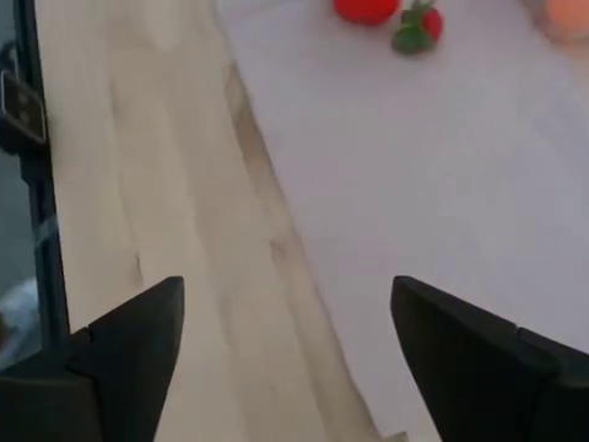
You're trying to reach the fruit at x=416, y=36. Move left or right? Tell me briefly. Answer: Looks like right.
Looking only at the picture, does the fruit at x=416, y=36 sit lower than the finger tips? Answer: No.
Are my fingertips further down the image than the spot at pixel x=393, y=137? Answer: Yes.
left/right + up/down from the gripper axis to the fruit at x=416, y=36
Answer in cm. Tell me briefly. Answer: It's 10.9 cm to the right and 8.3 cm up.
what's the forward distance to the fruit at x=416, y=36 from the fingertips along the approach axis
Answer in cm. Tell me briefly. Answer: That'd be 23.2 cm.
